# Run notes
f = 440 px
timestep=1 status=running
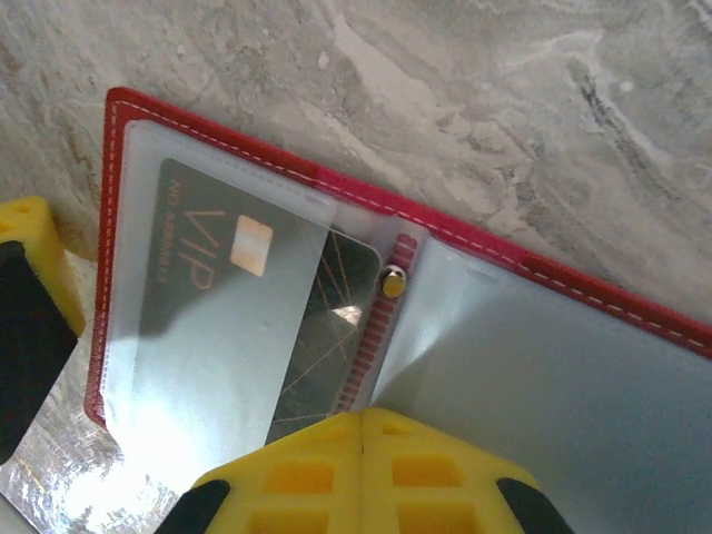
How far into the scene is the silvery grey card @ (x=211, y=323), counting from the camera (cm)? 10.8
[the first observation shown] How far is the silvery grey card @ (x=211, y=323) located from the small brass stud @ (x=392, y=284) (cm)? 4.9
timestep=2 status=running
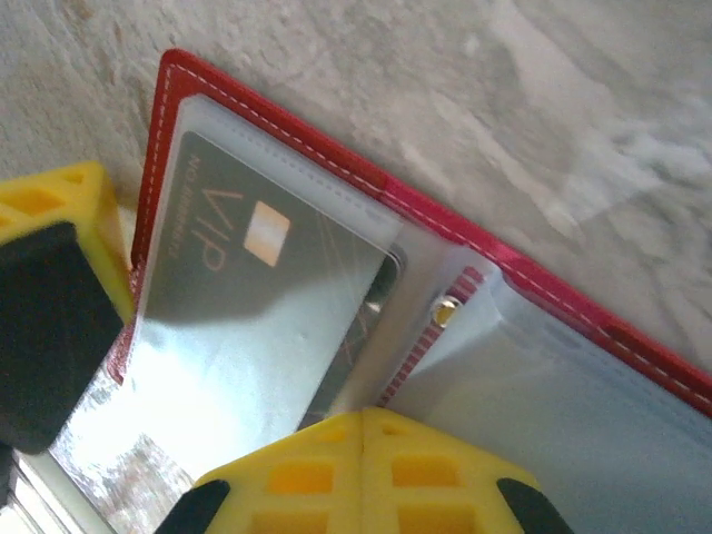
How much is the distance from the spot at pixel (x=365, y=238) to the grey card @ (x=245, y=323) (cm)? 4.1
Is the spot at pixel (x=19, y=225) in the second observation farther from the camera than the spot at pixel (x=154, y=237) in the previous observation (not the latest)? nope
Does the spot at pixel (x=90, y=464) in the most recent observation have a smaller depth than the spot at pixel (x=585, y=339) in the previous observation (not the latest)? nope
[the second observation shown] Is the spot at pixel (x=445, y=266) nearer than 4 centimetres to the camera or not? nope
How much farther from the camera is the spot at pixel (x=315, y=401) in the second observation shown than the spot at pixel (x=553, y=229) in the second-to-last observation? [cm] 2.7
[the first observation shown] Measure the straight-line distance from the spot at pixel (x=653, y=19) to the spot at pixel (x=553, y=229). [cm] 3.3
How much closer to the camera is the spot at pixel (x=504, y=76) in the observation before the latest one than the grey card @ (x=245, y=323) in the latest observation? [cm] 3.3
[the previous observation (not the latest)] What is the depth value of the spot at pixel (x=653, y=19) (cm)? 6.3
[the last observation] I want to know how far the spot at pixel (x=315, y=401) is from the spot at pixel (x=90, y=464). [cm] 14.1
